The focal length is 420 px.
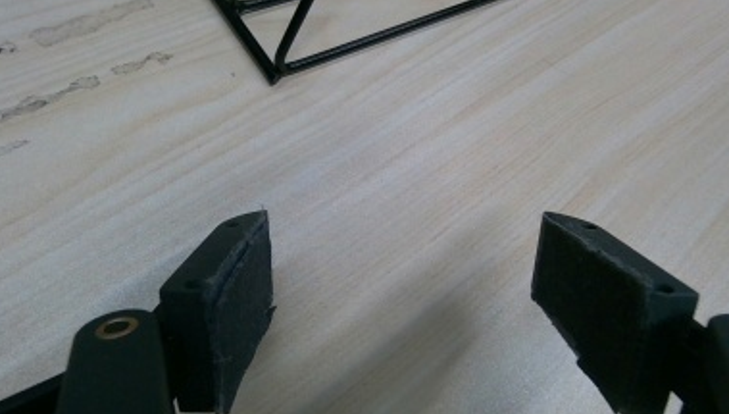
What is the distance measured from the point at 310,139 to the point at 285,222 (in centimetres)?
3.0

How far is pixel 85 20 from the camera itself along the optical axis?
142mm

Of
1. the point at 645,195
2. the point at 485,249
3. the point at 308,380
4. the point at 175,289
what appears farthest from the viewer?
the point at 645,195

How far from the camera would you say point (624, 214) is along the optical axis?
0.146 meters

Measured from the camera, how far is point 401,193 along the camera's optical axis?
0.440 feet

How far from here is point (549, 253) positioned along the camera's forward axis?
0.093 meters

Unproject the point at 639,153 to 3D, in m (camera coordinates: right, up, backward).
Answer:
(0.107, 0.021, -0.161)

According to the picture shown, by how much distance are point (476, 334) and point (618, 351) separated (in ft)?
0.162

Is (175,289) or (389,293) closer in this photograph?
(175,289)

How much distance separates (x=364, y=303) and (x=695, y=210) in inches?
5.16

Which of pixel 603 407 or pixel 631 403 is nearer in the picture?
pixel 631 403

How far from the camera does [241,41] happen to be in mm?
149

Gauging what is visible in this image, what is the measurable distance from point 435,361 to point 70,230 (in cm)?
10.4

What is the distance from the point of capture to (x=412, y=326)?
0.381ft

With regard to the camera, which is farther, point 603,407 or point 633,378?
point 603,407

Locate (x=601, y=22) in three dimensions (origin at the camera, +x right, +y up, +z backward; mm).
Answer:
(110, 86, -193)

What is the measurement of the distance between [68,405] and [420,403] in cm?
8.1

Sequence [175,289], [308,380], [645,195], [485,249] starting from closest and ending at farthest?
[175,289], [308,380], [485,249], [645,195]

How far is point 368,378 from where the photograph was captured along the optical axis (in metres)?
0.108

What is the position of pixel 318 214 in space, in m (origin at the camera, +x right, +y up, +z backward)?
(-0.014, -0.002, -0.126)

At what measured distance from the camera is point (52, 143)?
121mm

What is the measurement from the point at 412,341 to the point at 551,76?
0.408ft

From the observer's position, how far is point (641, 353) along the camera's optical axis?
0.067 m
